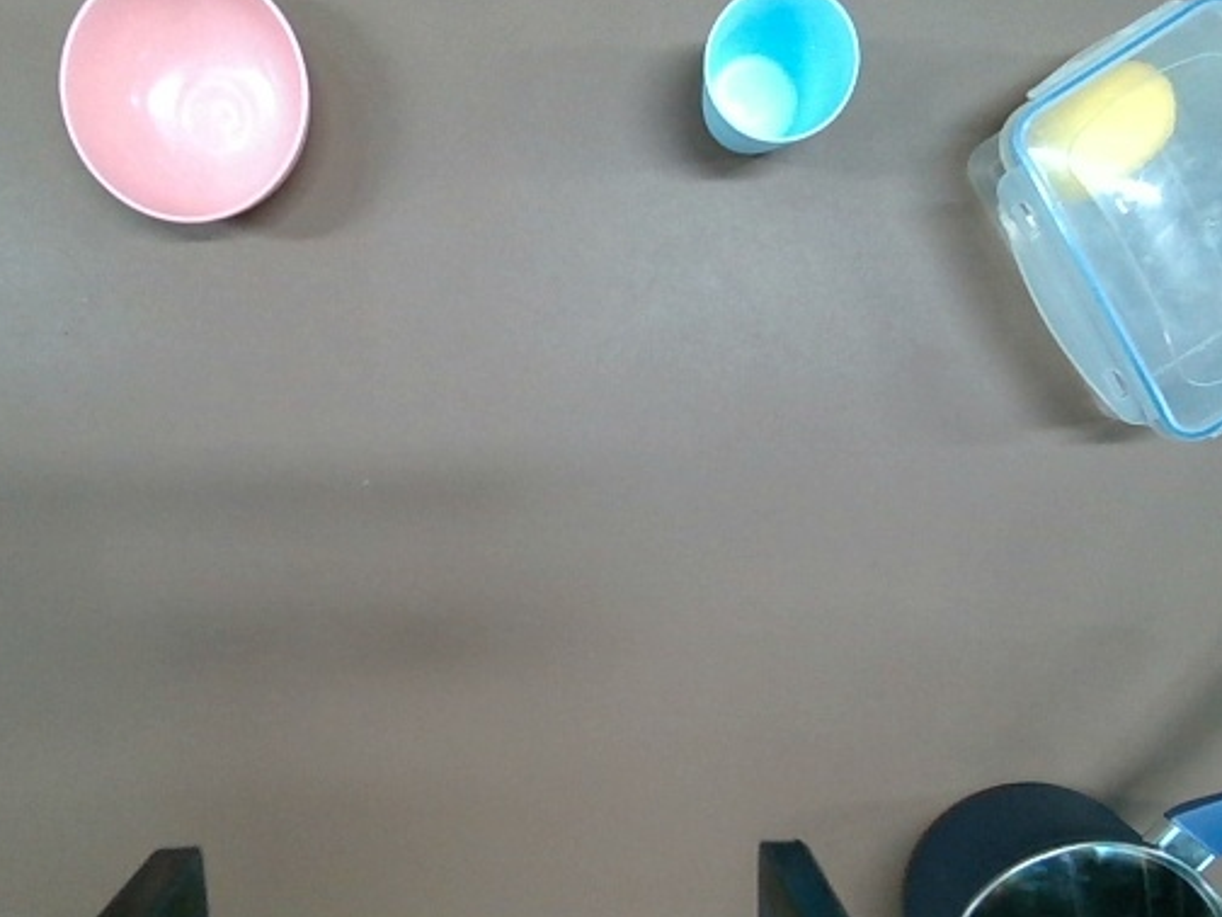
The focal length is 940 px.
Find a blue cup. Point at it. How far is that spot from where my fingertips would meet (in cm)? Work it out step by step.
Where the fingertips would meet: at (486, 855), depth ≈ 16.4 cm
Blue cup: at (781, 49), depth ≈ 51.9 cm
Forward = object depth - fingertip depth = 51.9 - 16.4 = 35.5 cm
Right of the fingertips ≈ 14.1 cm
Down from the fingertips ≈ -31.8 cm
Total distance = sqrt(forward^2 + right^2 + down^2) = sqrt(35.5^2 + 14.1^2 + (-31.8)^2) = 49.7 cm
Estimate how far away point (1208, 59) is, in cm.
47.0
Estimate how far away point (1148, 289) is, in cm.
50.0
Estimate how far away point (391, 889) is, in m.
0.632
